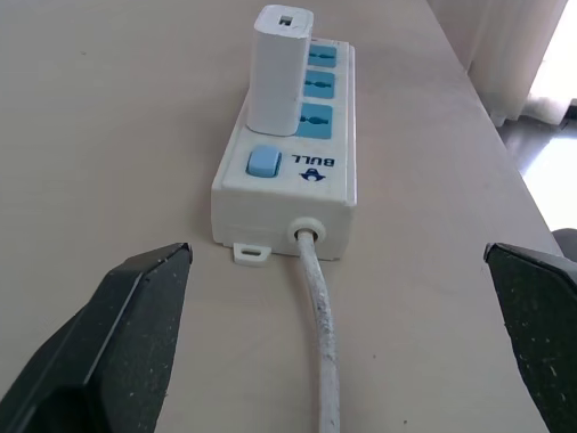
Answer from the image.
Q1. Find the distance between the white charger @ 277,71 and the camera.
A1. The depth of the white charger @ 277,71 is 183 mm.

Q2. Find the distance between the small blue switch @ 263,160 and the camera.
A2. The depth of the small blue switch @ 263,160 is 178 mm.

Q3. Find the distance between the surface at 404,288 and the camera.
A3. The depth of the surface at 404,288 is 184 mm.

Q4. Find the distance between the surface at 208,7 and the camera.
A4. The depth of the surface at 208,7 is 386 mm.

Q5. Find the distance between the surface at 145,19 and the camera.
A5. The depth of the surface at 145,19 is 352 mm.

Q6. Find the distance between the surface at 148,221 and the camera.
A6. The depth of the surface at 148,221 is 194 mm.

